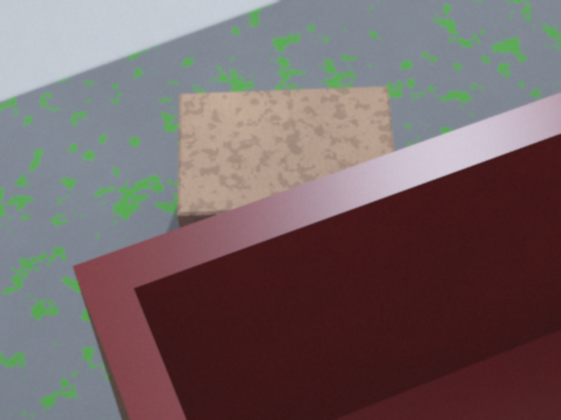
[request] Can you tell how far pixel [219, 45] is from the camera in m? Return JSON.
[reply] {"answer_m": 0.453}
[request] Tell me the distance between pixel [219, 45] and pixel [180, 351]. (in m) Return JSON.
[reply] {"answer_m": 0.186}
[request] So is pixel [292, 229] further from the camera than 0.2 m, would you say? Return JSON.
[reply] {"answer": true}
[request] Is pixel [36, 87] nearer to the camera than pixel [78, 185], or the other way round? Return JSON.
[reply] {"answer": "pixel [78, 185]"}
